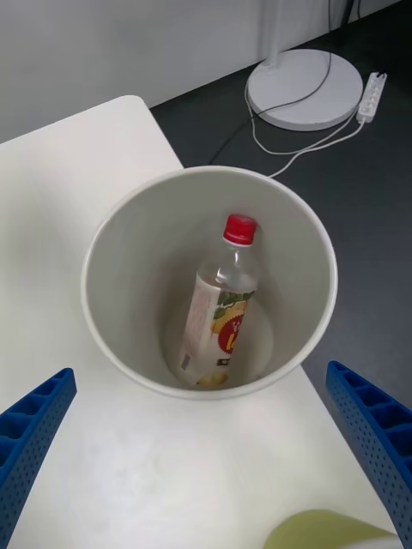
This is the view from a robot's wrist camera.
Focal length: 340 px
**If the robot must push one through a tight opening, which is the safer choice, the bottle at (x=222, y=292) or the red cap at (x=236, y=227)?**
The red cap

**Claim one says the red cap at (x=236, y=227) is the smaller object; claim two says the bottle at (x=222, y=292) is the smaller object. Which is wrong, claim one or claim two?**
Claim two

